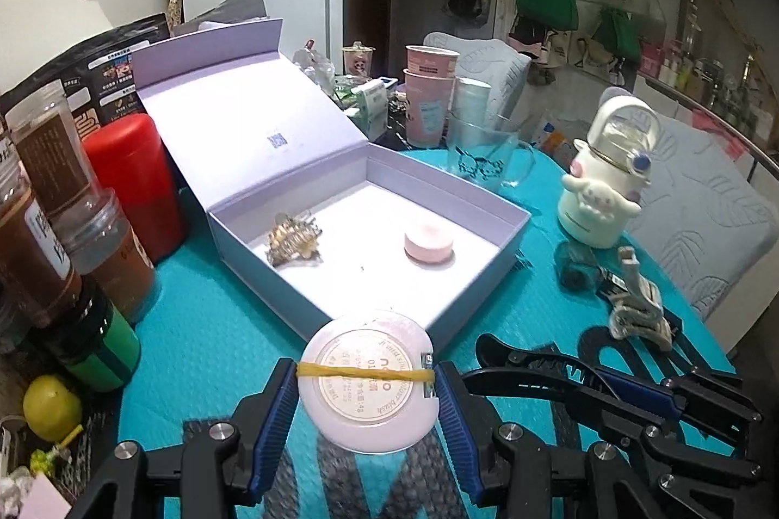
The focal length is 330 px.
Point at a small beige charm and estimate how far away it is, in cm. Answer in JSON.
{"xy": [292, 239], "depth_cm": 31.4}
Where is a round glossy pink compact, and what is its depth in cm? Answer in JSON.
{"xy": [428, 242], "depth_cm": 31.0}
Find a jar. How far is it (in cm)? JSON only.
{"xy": [96, 234], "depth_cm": 20.6}
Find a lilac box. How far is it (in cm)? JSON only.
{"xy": [253, 136], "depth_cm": 33.2}
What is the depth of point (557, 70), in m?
1.61
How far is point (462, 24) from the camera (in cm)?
184.6
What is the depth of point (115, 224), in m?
0.22
